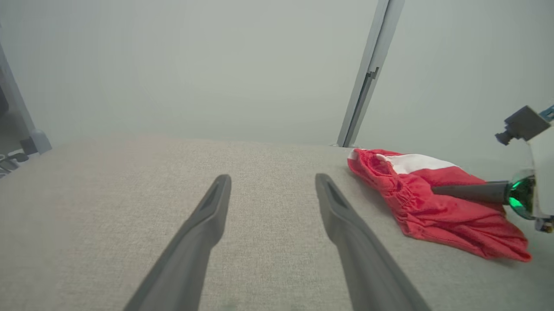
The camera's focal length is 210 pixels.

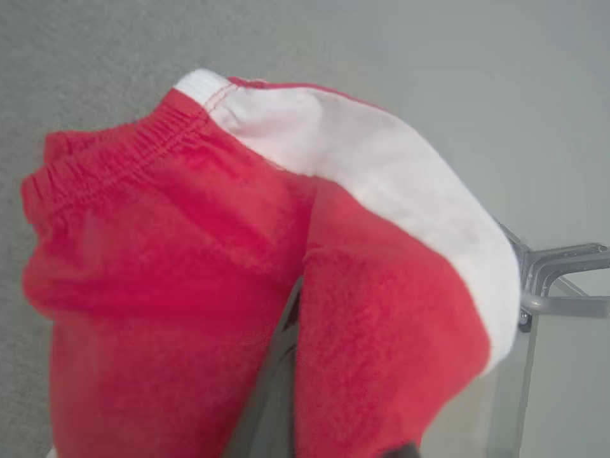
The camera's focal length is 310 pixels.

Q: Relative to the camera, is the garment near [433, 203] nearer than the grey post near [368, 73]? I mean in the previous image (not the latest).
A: Yes.
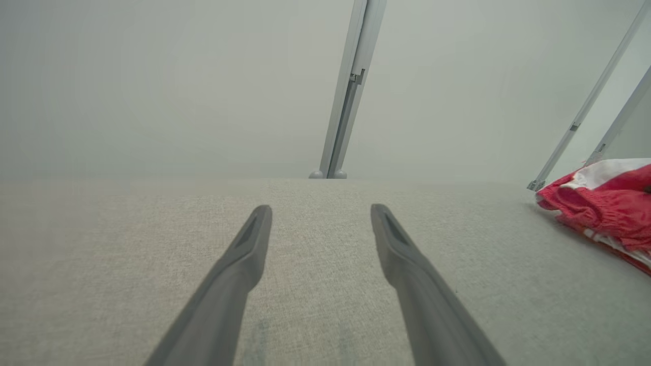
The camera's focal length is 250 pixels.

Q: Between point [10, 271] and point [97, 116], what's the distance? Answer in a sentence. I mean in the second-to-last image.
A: That's roughly 92 mm.
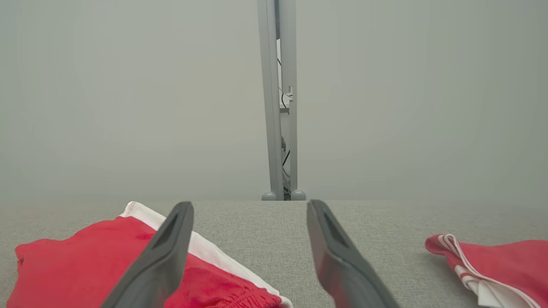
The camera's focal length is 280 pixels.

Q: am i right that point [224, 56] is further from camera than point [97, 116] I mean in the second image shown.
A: Yes.
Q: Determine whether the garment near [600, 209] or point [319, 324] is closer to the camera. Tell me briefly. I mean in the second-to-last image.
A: Looks like point [319, 324].
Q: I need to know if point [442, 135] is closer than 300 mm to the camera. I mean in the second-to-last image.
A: No.
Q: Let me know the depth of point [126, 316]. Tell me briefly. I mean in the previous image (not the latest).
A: 131 mm or so.
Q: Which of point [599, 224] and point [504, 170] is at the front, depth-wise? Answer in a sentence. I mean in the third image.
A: Point [599, 224] is closer to the camera.
